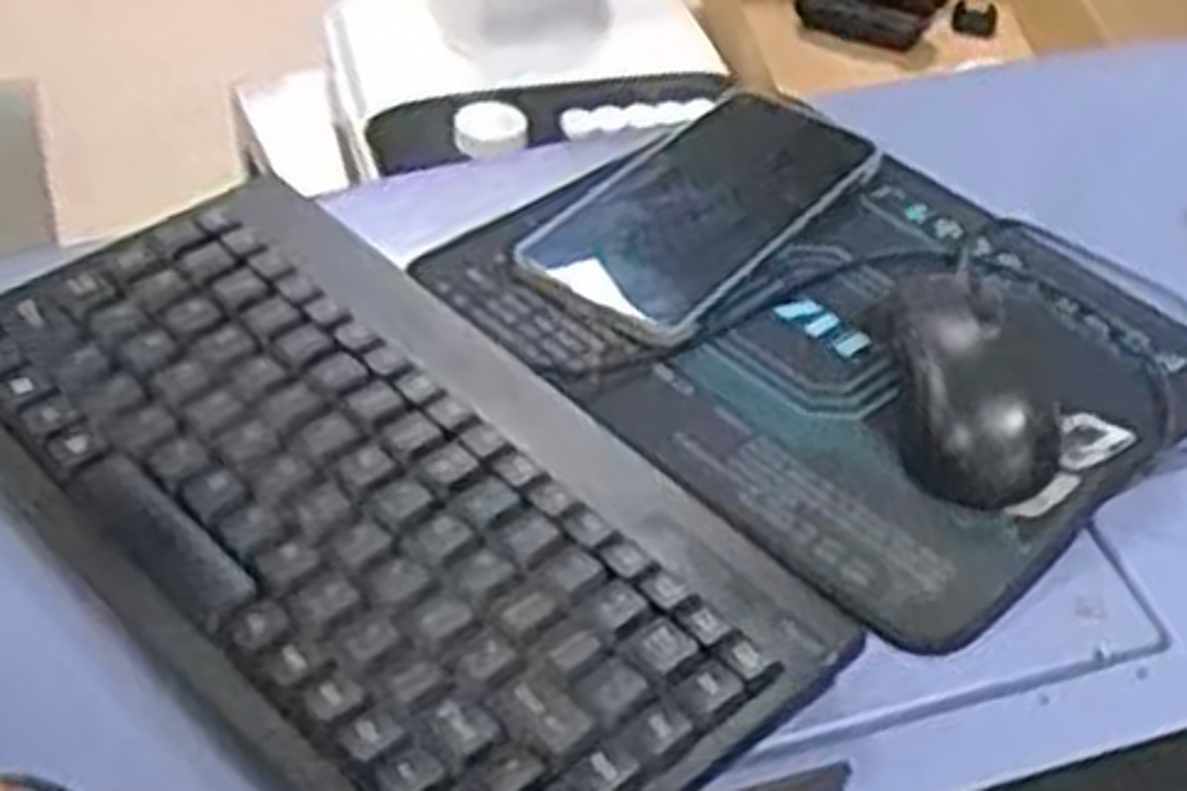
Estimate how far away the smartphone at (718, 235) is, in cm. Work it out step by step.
Edge pixels: (579, 307), (804, 106)
Actual span across the view ≈ 11.8 cm
Span in pixels = sqrt((804 - 579)^2 + (307 - 106)^2) = 302 px
Focal length ≈ 1730 px
Distance = focal length * actual span / span in pixels = 1730 * 11.8 / 302 = 67.6 cm
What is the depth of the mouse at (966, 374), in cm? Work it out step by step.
Edge pixels: (940, 272), (993, 512)
Actual span across the view ≈ 8.6 cm
Span in pixels = sqrt((993 - 940)^2 + (512 - 272)^2) = 246 px
Distance = focal length * actual span / span in pixels = 1730 * 8.6 / 246 = 60.5 cm
